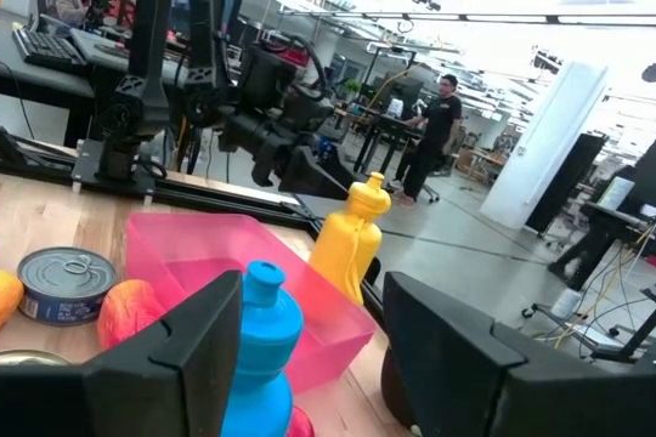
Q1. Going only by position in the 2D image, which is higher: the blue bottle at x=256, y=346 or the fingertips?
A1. The fingertips.

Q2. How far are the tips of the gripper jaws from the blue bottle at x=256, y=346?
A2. About 59 millimeters.

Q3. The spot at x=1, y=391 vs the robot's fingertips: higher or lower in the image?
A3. Lower.

